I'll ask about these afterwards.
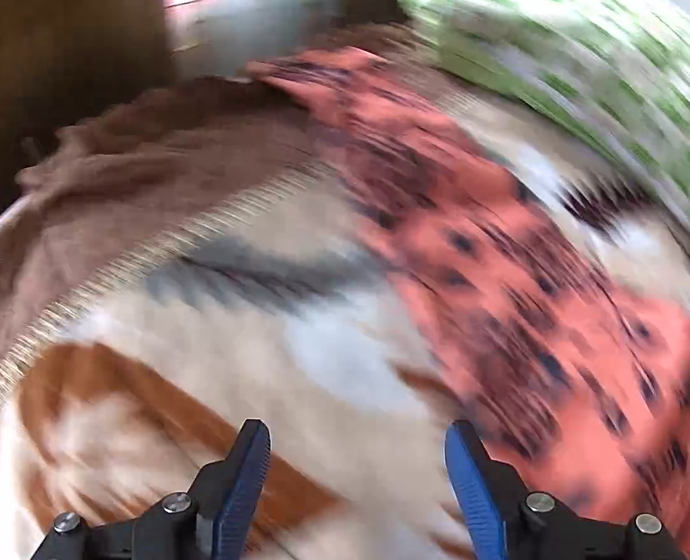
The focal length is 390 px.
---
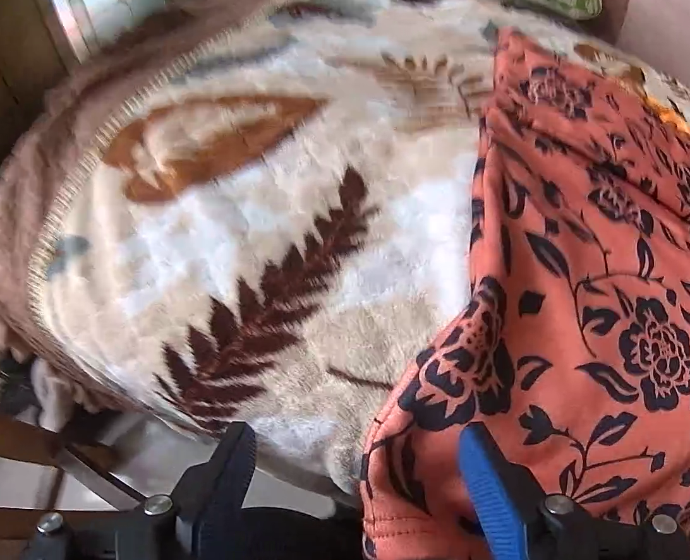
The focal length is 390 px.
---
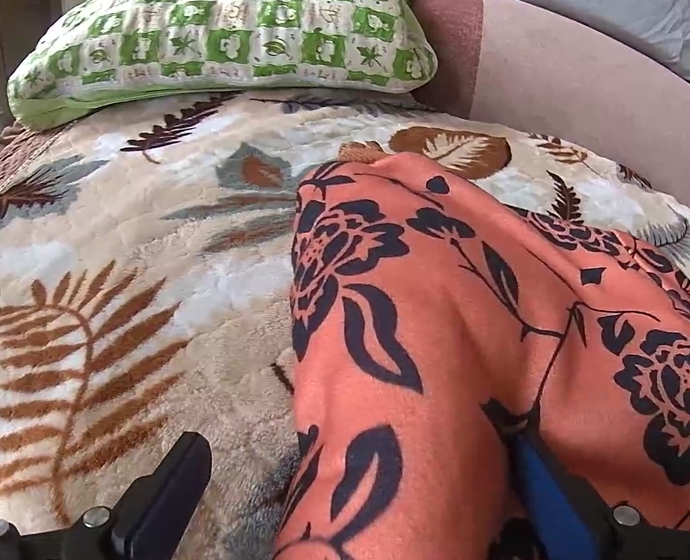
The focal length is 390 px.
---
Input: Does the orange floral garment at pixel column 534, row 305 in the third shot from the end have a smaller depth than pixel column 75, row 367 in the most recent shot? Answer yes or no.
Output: No.
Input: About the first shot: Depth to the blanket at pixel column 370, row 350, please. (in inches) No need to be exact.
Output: 7 inches.
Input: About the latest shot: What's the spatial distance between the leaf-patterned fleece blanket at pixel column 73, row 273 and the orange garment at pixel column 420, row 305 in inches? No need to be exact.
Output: 8 inches.
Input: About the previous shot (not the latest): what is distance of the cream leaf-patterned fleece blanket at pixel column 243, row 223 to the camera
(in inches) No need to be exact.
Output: 8 inches.
